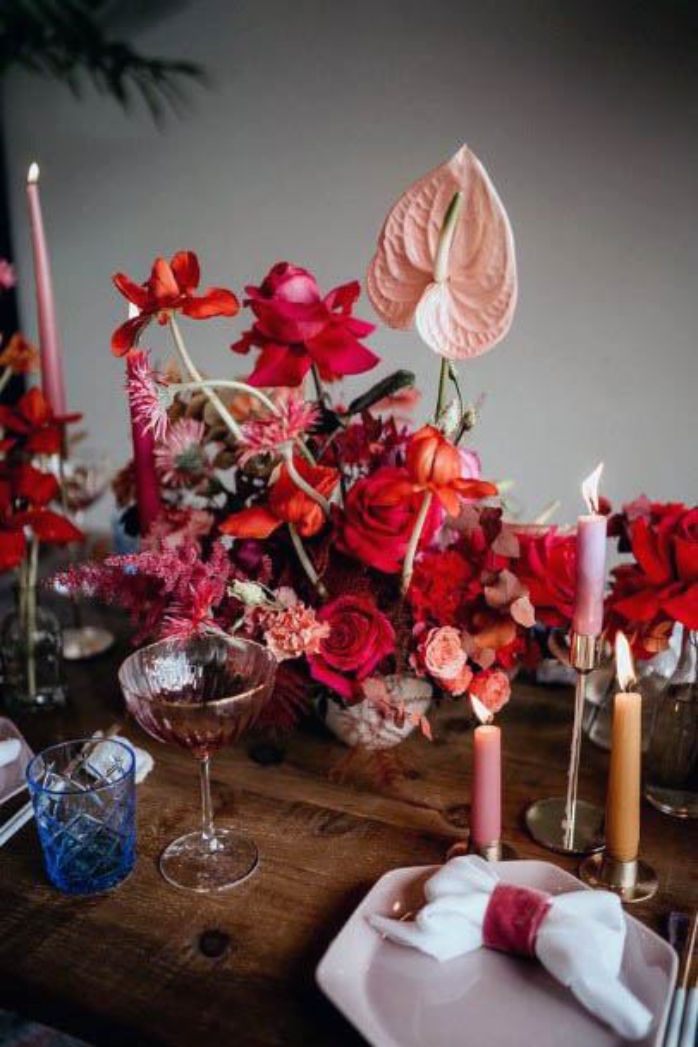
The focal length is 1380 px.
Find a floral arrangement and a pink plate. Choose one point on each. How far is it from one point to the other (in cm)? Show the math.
Floral arrangement: pixel (339, 477), depth ≈ 106.4 cm
Pink plate: pixel (478, 979), depth ≈ 89.4 cm
Gap in the image plane ≈ 34.3 cm
Depth gap = 106.4 - 89.4 = 17.0 cm
Straight-line distance = √(gap in the image plane² + depth gap²) = √(34.3² + 17.0²) = 38.3 cm
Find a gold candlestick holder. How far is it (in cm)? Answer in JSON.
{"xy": [569, 810], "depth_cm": 104.5}
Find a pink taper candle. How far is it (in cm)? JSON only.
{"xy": [45, 301], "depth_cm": 126.2}
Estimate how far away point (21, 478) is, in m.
1.17
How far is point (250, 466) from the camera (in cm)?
111.4
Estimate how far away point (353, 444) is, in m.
1.09
